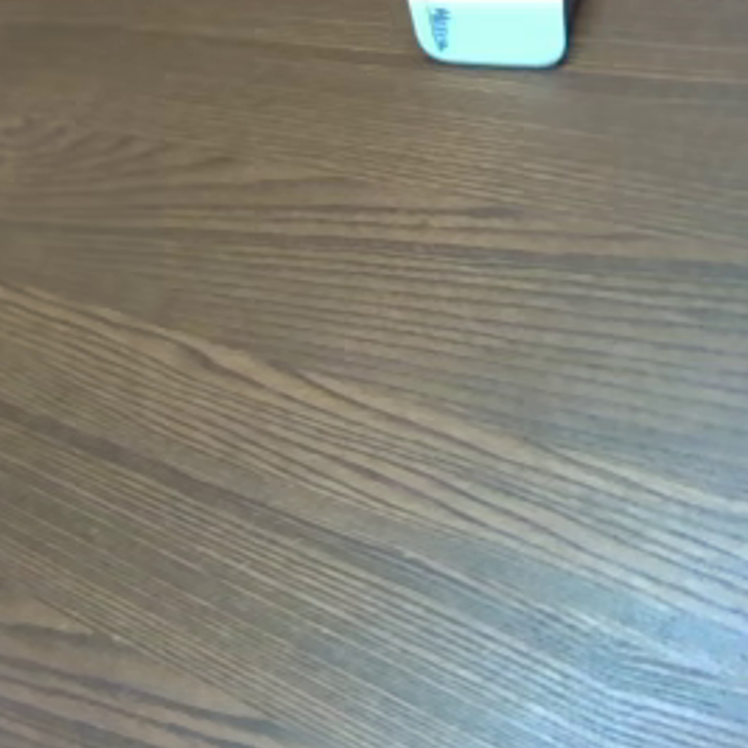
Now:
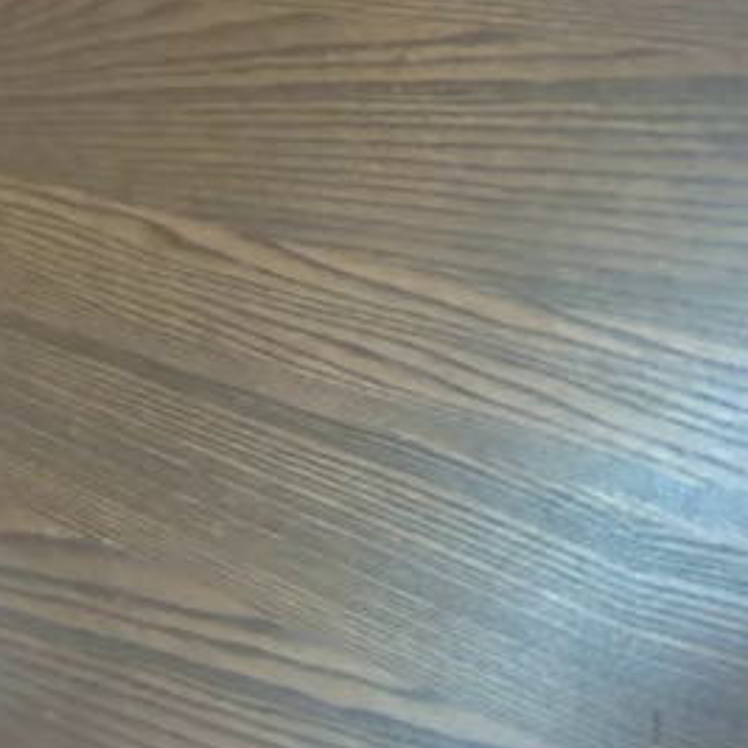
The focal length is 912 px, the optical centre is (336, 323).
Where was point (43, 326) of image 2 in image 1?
[74, 432]
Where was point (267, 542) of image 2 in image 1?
[272, 646]
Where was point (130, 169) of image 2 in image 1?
[170, 297]
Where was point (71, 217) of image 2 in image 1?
[111, 335]
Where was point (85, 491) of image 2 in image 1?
[99, 589]
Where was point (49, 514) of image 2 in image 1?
[61, 608]
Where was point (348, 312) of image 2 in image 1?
[363, 438]
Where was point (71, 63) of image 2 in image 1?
[124, 201]
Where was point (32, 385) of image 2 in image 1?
[57, 485]
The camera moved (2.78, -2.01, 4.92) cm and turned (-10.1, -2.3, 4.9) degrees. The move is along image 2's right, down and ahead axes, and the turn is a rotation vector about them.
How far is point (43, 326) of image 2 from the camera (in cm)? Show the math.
Same point in image 1: (74, 432)
Lens distortion: small
With the camera's turn undone = (74, 432) rotated by (10.1, 2.3, -4.9) degrees = (118, 291)
Parallax in x = 118 - 43 = 75 px
Pixels from centre = 118 - 336 = -218 px
Depth = (focal length × move right - pixels from centre × move ahead) / parallax = (912 × 2.78 - (-218) × 4.92) / 75 = (2535.36 - (-1072.56)) / 75 = 3607.92 / 75 = 48.1 cm
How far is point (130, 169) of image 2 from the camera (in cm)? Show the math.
Same point in image 1: (170, 297)
Lens distortion: small
With the camera's turn undone = (170, 297) rotated by (10.1, 2.3, -4.9) degrees = (196, 148)
Parallax in x = 196 - 130 = 66 px
Pixels from centre = 196 - 336 = -140 px
Depth = (focal length × move right - pixels from centre × move ahead) / parallax = (912 × 2.78 - (-140) × 4.92) / 66 = (2535.36 - (-688.8)) / 66 = 3224.16 / 66 = 48.9 cm
